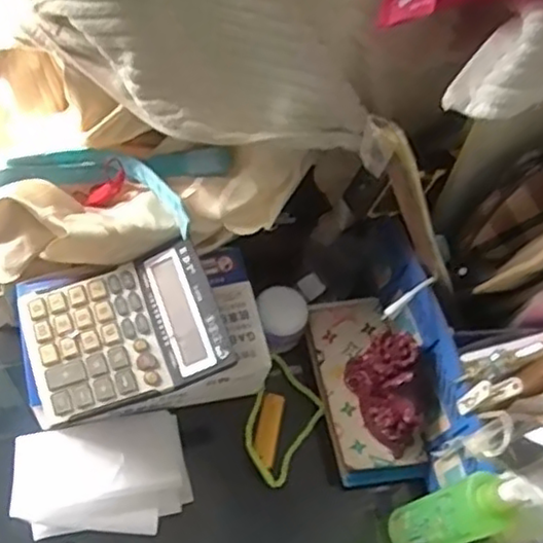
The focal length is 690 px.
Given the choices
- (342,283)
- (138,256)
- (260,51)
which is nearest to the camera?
(260,51)

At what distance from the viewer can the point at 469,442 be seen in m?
0.553

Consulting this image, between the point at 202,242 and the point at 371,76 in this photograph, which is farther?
the point at 202,242

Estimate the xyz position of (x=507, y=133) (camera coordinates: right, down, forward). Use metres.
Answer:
(0.175, -0.104, 0.596)

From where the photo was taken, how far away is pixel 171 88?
22.24 inches

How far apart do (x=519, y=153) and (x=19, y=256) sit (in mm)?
442

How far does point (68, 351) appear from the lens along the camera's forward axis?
58.9 centimetres

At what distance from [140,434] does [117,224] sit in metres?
0.200

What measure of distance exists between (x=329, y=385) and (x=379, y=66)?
29.4 centimetres

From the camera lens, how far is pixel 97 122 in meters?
0.632

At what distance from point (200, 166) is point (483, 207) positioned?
250 mm

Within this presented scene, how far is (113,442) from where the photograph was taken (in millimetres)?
620

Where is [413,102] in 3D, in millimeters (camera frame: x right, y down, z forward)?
(115, -142, 643)

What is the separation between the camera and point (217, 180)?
0.653 meters

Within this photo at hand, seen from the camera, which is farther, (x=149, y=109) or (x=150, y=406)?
(x=150, y=406)

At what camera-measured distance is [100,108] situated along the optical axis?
62.3 centimetres

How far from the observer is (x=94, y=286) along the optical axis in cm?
62.0

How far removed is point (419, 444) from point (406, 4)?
37.1 cm

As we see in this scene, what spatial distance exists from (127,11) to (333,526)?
1.910 ft

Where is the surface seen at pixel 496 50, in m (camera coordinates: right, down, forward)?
(0.148, -0.149, 0.534)

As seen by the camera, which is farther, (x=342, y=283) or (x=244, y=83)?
(x=342, y=283)

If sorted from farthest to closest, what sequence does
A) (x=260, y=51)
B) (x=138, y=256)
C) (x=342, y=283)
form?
(x=342, y=283) > (x=138, y=256) > (x=260, y=51)

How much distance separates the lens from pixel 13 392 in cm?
67.2
